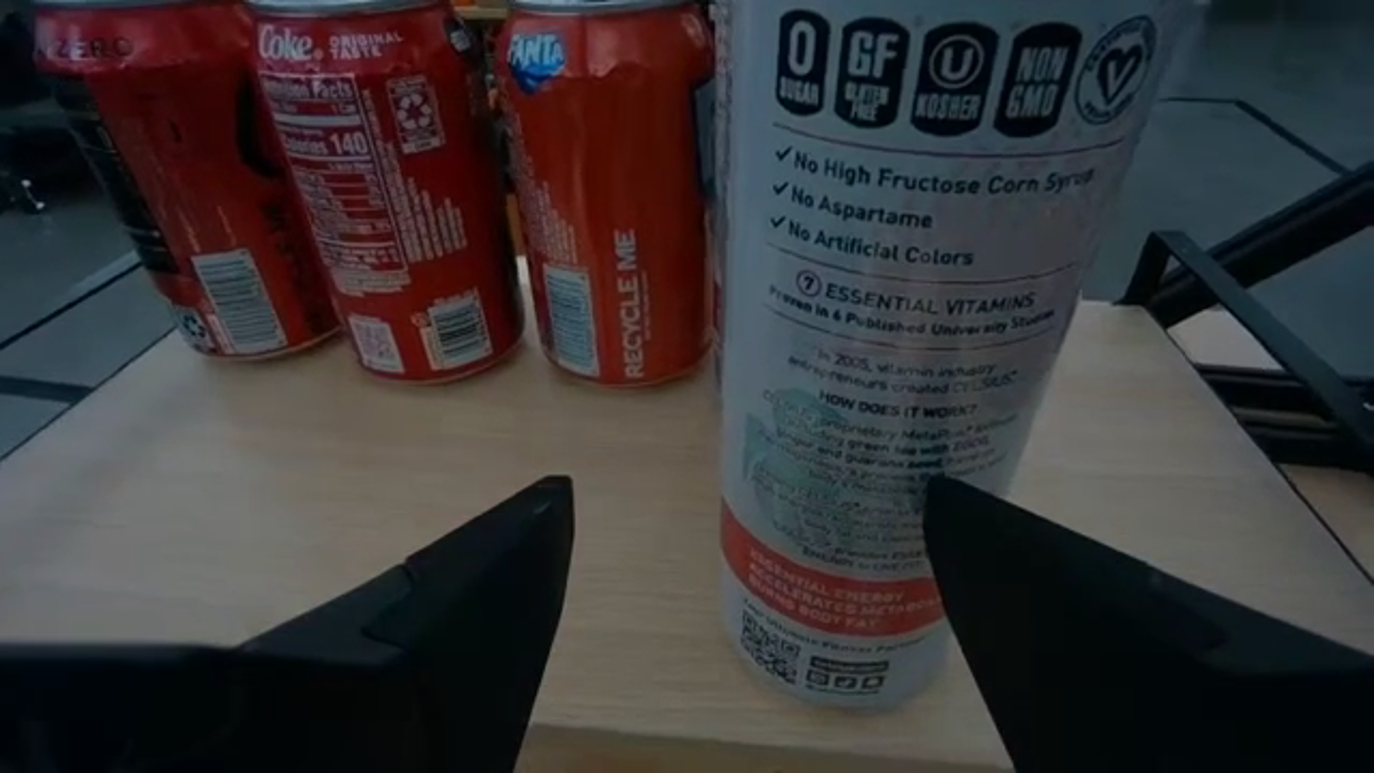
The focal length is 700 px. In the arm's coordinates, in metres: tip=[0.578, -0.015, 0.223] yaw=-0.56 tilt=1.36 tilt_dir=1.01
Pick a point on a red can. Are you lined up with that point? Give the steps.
Red can: at (370, 63)
Going straight down, the gripper lands at: (743, 759)
Error right in the picture: about -0.096 m
Error up in the picture: about 0.121 m
Picture right, in the arm's axes = (cos(yaw), sin(yaw)) = (cos(-0.56), sin(-0.56)) = (0.847, -0.531)
Picture up, in the arm's axes = (-sin(yaw), cos(yaw)) = (0.531, 0.847)
Move = error right * picture right + error up * picture up = -0.096 * (0.847, -0.531) + 0.121 * (0.531, 0.847) = (-0.017, 0.153) m
New position = tip + move = (0.578, -0.015) + (-0.017, 0.153) = (0.561, 0.138) m
Distance to move = sqrt((-0.017)^2 + 0.153^2) = 0.154 m
Lined up (within 0.02 m)? 0.154 >= 0.02, so no
